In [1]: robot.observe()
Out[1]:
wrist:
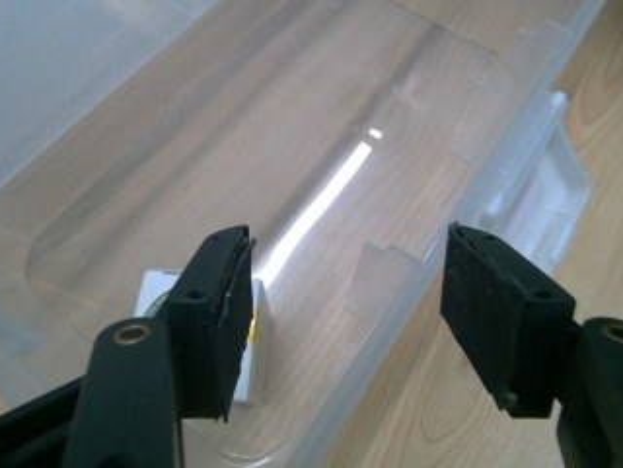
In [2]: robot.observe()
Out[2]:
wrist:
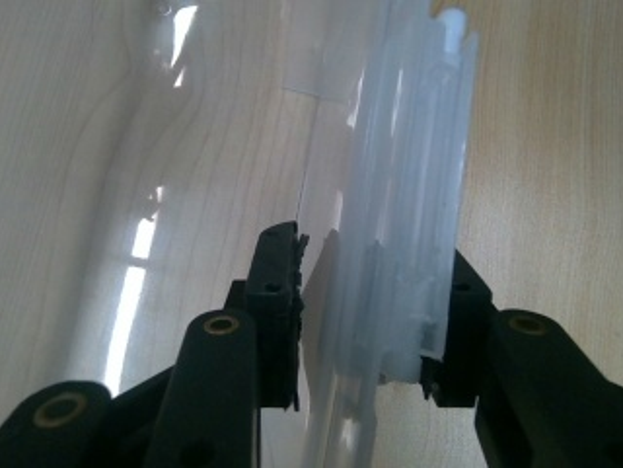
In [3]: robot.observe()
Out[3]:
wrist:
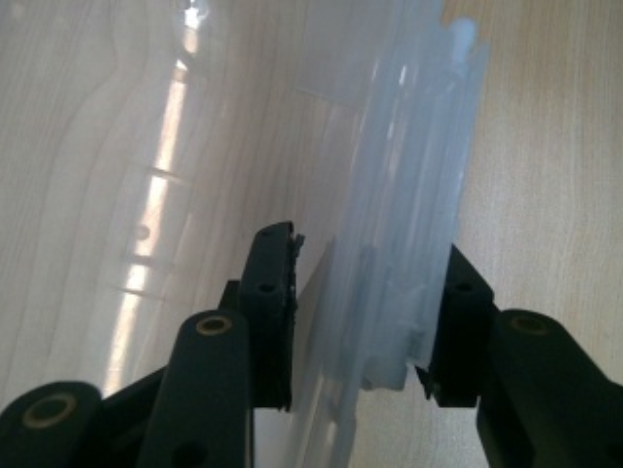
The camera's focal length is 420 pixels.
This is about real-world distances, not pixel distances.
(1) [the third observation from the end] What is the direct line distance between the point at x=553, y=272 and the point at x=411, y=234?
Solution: Approximately 7.9 centimeters.
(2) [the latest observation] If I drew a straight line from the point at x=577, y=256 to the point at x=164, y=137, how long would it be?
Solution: Approximately 17.3 centimeters.
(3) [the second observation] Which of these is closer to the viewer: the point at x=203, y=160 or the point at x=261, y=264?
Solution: The point at x=261, y=264.
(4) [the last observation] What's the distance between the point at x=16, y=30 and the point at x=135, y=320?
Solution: Approximately 11.8 centimeters.
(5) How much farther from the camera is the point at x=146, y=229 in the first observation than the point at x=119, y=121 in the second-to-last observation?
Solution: 8.0 centimeters.
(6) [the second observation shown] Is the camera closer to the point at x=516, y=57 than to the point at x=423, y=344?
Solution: No.
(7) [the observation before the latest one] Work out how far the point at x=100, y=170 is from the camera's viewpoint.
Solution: Approximately 15.0 centimeters.
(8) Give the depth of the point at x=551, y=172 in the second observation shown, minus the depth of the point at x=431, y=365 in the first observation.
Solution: -3.2 centimeters.
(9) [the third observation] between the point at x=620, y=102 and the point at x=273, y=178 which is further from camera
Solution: The point at x=620, y=102.
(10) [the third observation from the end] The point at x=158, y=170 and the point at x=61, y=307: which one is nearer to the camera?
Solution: The point at x=61, y=307.
